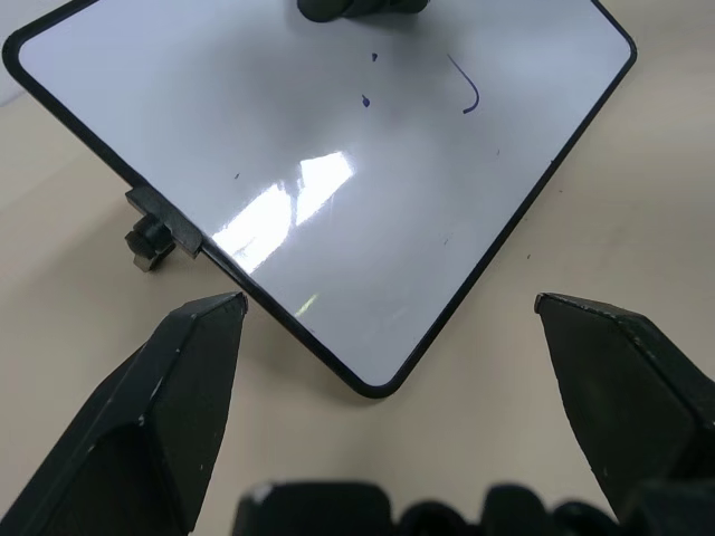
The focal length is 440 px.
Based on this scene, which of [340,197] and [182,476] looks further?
[340,197]

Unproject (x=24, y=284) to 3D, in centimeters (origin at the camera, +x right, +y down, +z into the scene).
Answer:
(-15.5, 0.6, 20.2)

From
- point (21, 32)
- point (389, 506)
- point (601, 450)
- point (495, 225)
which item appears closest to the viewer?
point (389, 506)

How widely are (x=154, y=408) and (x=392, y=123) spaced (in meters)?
0.142

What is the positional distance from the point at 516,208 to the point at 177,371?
0.516ft

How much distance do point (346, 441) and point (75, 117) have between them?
0.140 metres

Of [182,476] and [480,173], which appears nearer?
[182,476]

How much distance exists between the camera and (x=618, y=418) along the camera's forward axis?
2.90 inches

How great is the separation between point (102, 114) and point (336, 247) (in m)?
0.085

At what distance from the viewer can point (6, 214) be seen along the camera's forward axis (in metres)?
0.211

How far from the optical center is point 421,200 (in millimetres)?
170

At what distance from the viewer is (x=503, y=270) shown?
0.633 feet

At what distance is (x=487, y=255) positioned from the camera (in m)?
0.175

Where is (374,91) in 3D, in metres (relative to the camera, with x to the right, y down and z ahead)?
(0.007, -0.071, 0.172)

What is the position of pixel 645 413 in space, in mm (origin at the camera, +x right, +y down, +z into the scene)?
(45, 22, 67)

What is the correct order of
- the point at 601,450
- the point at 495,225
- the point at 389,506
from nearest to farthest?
the point at 389,506, the point at 601,450, the point at 495,225

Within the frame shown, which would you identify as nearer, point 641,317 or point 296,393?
point 641,317

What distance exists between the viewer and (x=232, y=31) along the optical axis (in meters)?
0.156

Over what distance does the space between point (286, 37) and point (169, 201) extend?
0.078 meters

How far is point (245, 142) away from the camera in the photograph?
150mm

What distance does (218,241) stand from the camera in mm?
141

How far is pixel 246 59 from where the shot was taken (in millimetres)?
155

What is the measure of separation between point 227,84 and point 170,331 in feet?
0.360
